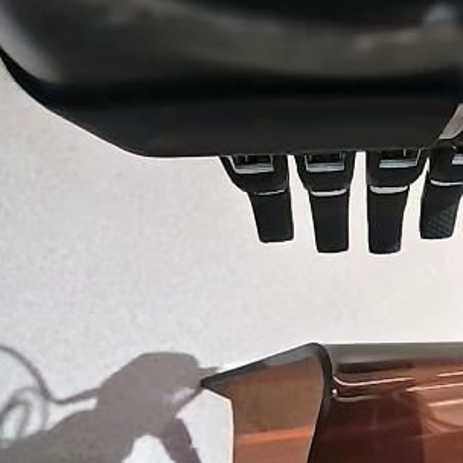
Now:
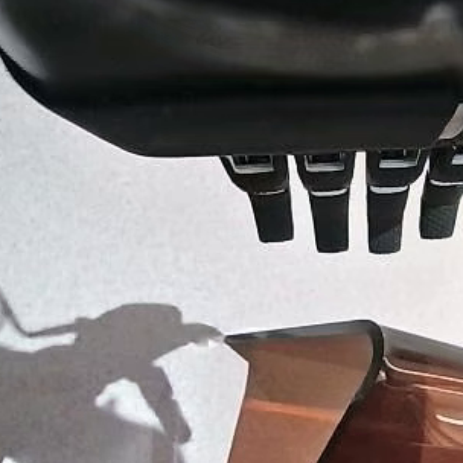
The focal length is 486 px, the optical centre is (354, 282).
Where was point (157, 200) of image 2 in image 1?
[99, 264]
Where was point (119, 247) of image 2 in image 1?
[71, 320]
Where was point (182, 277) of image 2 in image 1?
[142, 334]
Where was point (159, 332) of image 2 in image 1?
[132, 394]
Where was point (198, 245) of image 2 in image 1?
[152, 298]
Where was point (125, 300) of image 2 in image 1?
[90, 372]
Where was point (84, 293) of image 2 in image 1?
[46, 375]
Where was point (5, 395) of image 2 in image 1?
out of view
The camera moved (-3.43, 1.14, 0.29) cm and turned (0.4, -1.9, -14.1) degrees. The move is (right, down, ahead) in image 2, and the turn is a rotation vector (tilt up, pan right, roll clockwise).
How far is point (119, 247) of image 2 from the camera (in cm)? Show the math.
Same point in image 1: (71, 320)
Lens distortion: small
Corrected for the turn = (71, 320) rotated by (-0.4, 1.9, 14.1) degrees = (91, 256)
Disparity in x = 91 − 119 = -28 px
Pixels from centre = 91 − 354 = -263 px
Depth = (focal length × move right − pixels from centre × move ahead) / disparity = (486 × (-3.43) − (-263) × 0.29) / (-28) = (-1666.98 − (-76.27)) / (-28) = -1590.71 / (-28) = 56.8 cm
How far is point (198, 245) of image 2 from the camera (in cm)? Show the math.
Same point in image 1: (152, 298)
Lens distortion: small
Corrected for the turn = (152, 298) rotated by (-0.4, 1.9, 14.1) degrees = (172, 254)
Disparity in x = 172 − 198 = -26 px
Pixels from centre = 172 − 354 = -182 px
Depth = (focal length × move right − pixels from centre × move ahead) / disparity = (486 × (-3.43) − (-182) × 0.29) / (-26) = (-1666.98 − (-52.78)) / (-26) = -1614.2 / (-26) = 62.1 cm
